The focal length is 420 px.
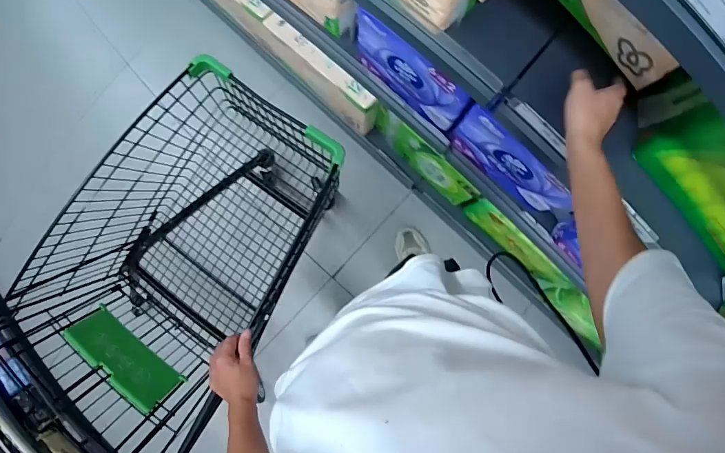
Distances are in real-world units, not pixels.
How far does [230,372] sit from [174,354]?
432mm

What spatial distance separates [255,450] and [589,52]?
0.778 meters

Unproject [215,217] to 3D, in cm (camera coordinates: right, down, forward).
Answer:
(-37.3, -1.8, 103.0)

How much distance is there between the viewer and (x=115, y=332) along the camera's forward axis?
2.811 feet

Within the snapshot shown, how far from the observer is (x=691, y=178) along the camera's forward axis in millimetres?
461

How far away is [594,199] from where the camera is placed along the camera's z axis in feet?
1.340

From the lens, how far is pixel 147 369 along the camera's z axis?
0.841 metres

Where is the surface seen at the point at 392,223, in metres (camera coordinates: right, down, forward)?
(0.101, -0.009, 1.454)

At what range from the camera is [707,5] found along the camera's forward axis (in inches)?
7.41

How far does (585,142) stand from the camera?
0.424 meters

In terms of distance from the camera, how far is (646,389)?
0.666ft

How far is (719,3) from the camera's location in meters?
0.176

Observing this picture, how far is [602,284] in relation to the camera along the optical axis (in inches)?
15.54

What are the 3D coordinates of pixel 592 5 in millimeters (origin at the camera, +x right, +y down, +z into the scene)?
(347, -323, 502)
